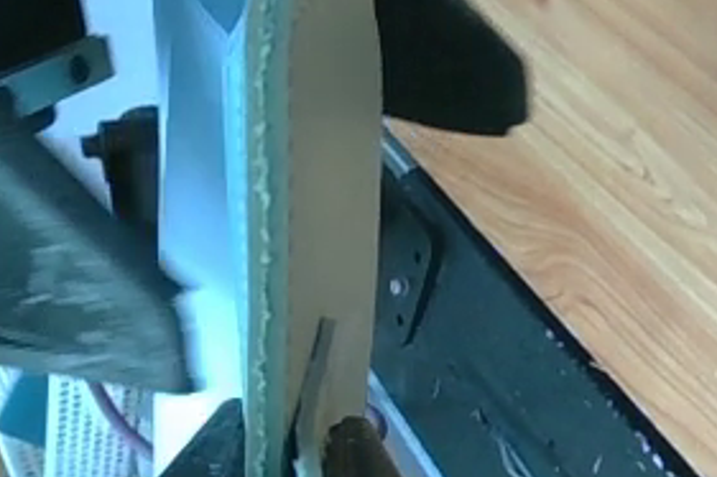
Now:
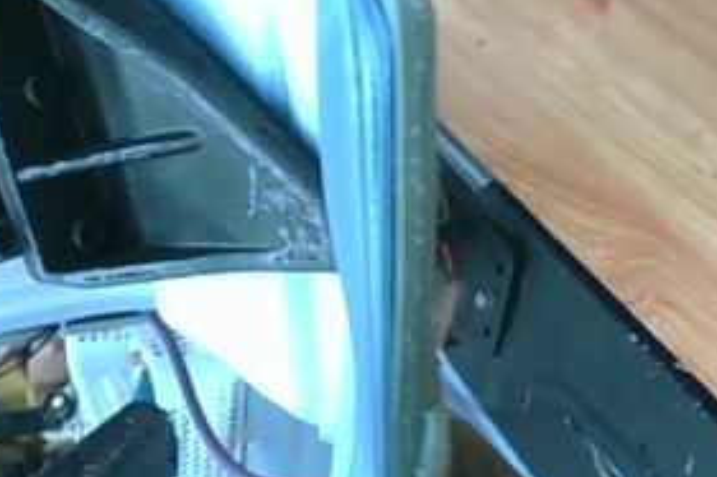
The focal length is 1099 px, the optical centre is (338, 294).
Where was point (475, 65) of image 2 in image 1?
hidden
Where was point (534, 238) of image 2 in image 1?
[454, 228]
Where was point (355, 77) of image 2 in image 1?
moved
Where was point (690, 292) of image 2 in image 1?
[610, 291]
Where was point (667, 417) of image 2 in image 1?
[577, 415]
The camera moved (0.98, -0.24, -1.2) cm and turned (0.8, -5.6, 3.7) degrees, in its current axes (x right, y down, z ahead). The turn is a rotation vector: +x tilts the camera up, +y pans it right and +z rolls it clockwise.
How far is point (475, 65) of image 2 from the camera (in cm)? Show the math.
Match in image 1: hidden, so can't triangulate
Depth by eye ~ 57.0 cm
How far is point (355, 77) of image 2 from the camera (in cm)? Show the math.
Match in image 1: it moved, so can't triangulate
Depth by eye ~ 13.1 cm
